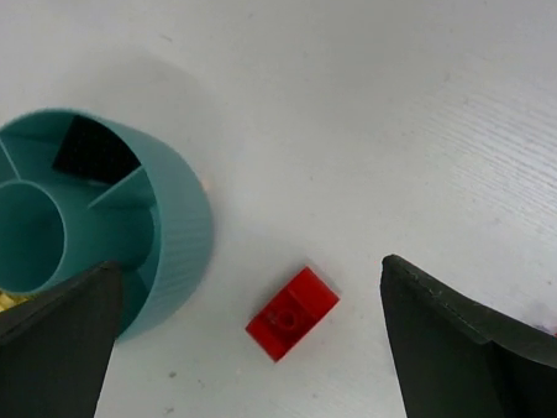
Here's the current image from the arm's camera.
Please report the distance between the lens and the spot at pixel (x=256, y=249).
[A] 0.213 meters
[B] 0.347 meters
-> B
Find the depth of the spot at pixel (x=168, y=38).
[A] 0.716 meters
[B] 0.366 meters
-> B
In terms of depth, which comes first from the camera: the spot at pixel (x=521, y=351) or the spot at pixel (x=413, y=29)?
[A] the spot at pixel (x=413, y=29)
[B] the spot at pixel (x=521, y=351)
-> B
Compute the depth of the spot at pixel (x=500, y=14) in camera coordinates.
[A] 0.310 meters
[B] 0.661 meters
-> A
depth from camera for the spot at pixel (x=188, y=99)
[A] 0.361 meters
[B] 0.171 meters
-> A
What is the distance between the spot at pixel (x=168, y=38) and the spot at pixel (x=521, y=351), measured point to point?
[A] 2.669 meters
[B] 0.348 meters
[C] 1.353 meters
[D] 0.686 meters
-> B
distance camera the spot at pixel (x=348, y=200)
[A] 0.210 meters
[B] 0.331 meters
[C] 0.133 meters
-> B
